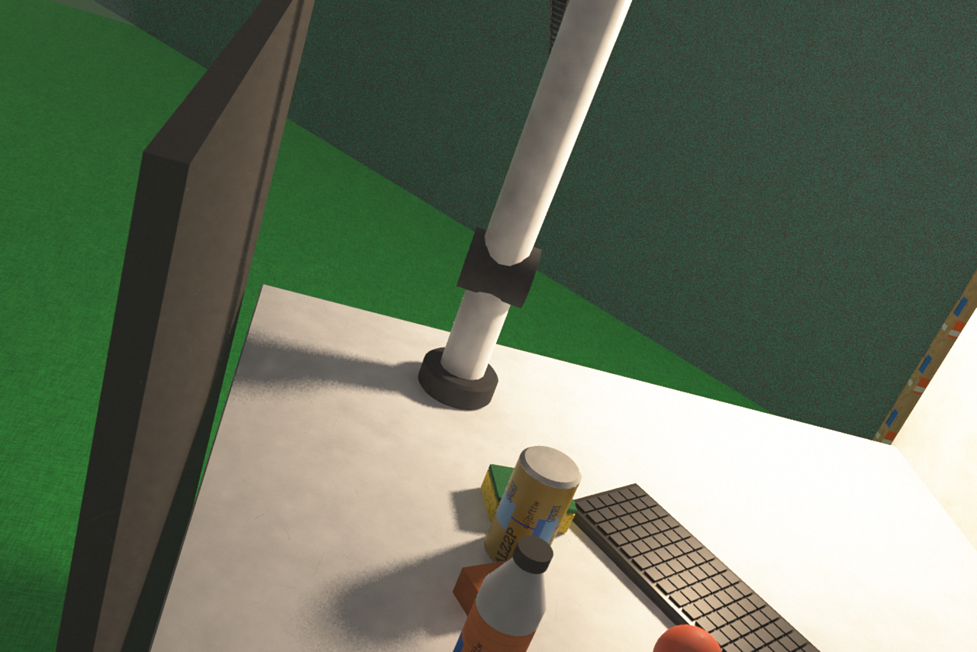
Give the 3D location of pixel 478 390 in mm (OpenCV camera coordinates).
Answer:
(-13, 82, 1215)

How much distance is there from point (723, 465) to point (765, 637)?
0.358 m

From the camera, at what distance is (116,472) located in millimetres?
488

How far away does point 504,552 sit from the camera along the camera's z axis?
3.170 ft

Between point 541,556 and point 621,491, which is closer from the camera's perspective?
point 541,556

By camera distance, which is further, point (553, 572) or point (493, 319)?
point (493, 319)

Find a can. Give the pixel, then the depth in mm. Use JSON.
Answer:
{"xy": [533, 500], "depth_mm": 934}

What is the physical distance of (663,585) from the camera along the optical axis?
1.014 metres

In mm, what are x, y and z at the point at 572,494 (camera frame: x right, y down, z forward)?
(84, 167, 944)

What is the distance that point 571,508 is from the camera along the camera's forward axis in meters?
1.051

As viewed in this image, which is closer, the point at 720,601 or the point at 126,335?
the point at 126,335

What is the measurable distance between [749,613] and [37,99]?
3461mm

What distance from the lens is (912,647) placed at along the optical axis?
3.583 ft

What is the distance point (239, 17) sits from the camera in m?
4.438

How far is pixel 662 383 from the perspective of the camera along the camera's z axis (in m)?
3.219

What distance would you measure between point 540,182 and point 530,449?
31.1 cm

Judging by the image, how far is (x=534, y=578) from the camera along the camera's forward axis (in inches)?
29.49

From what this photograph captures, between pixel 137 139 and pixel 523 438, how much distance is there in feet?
9.403
